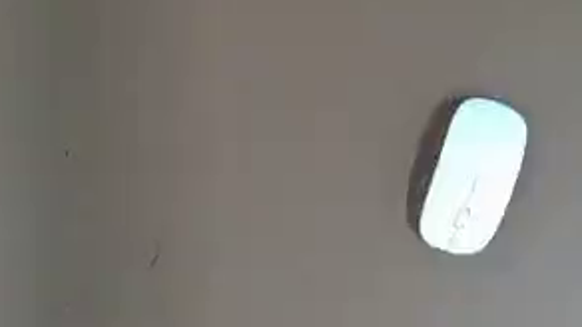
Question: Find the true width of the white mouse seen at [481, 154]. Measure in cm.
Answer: Roughly 5.9 centimetres.

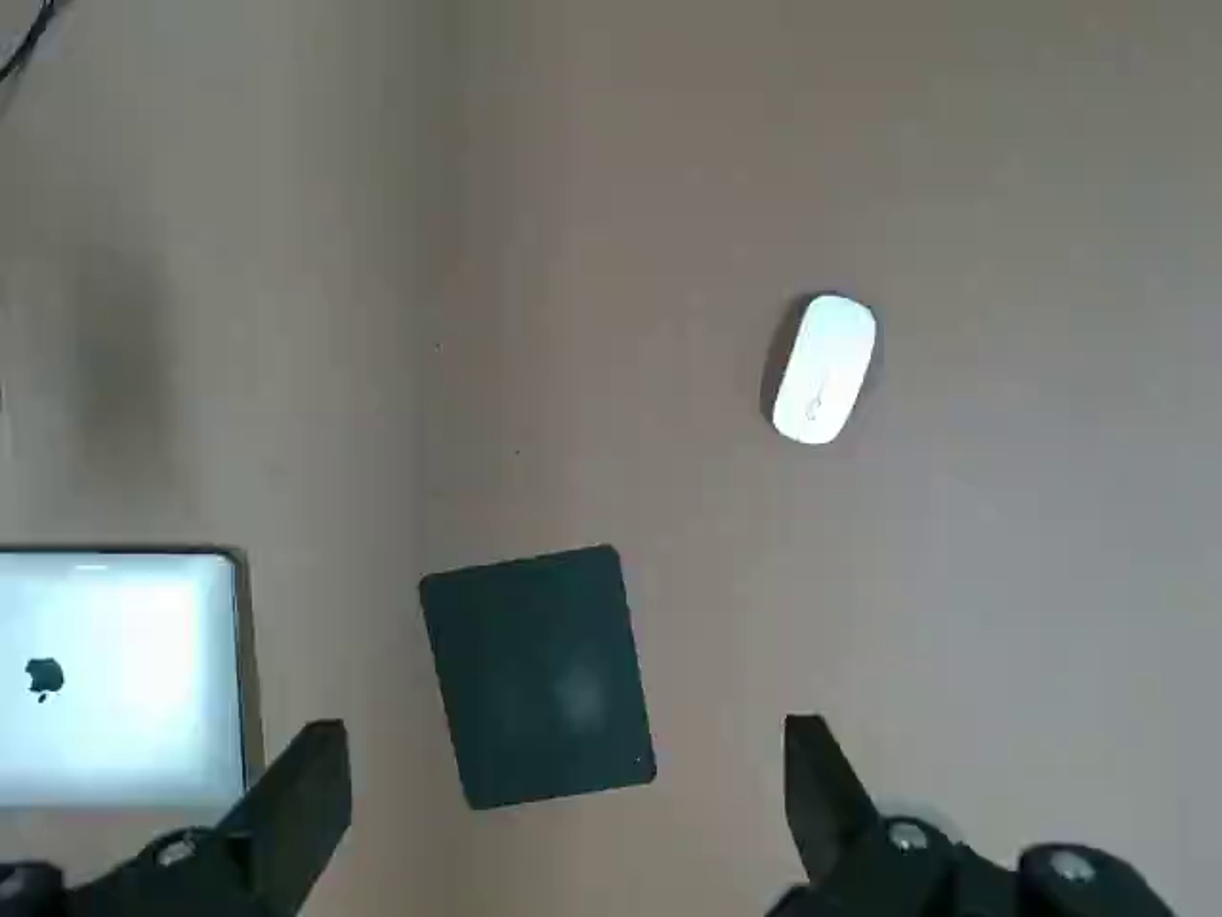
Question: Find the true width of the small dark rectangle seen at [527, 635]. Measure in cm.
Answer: Roughly 16.3 centimetres.

